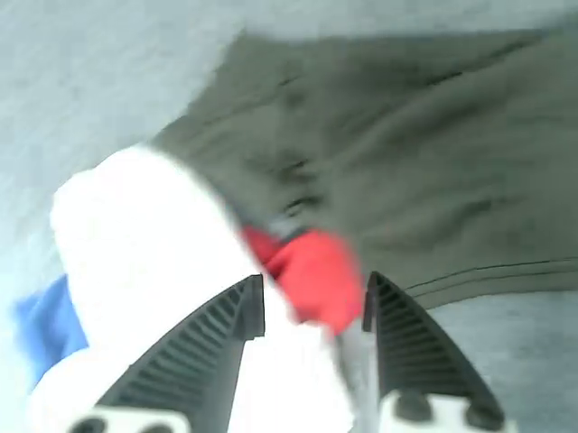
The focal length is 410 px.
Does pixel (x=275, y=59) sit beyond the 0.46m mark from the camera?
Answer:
No.
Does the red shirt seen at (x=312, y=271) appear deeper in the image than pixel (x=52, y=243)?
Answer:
No.
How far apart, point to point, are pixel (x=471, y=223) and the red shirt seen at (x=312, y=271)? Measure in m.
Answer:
About 0.106m.
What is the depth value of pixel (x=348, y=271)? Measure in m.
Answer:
About 0.256m.
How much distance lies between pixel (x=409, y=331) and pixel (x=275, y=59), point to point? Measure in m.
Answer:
About 0.239m.
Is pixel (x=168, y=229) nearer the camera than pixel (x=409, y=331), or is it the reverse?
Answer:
Pixel (x=409, y=331).
